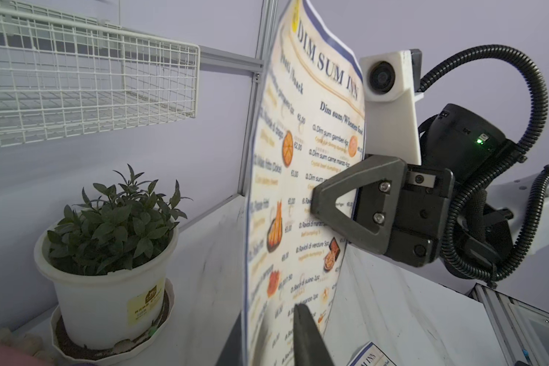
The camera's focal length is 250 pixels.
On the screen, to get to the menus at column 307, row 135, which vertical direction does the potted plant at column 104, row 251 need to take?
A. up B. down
A.
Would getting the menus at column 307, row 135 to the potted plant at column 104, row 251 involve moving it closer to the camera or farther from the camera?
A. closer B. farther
B.
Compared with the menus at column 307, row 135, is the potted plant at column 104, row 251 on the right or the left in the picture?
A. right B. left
B.
